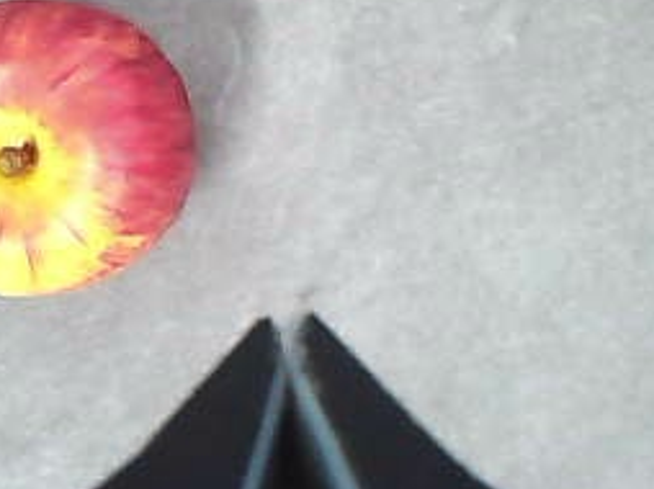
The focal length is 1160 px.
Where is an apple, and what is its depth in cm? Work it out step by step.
Location: (42, 114)
Edges: (38, 1), (38, 294)
Size in the image = 294 - 1 = 293 px
Physical size ≈ 7.0 cm
Depth = focal length · physical size / size in the image = 1160 · 7.0 / 293 = 27.7 cm
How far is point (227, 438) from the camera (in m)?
0.099
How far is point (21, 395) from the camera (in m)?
0.337
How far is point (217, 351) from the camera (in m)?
0.321
